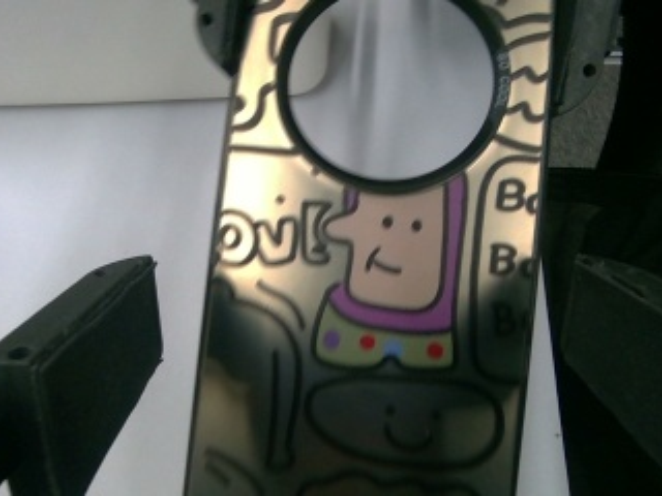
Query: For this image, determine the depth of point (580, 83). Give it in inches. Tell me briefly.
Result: Measured from the camera, point (580, 83) is 4.4 in away.
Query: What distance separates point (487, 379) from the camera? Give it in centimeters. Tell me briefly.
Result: The estimated depth of point (487, 379) from the camera is 10.8 cm.
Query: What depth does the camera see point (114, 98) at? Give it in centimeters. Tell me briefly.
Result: Point (114, 98) sits 26.3 cm from the camera.
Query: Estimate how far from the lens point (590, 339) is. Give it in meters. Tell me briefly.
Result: Along the camera's viewing axis, point (590, 339) is 0.078 m out.
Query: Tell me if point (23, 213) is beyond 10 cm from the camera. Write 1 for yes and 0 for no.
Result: 1
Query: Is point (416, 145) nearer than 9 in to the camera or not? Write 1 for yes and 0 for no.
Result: 1
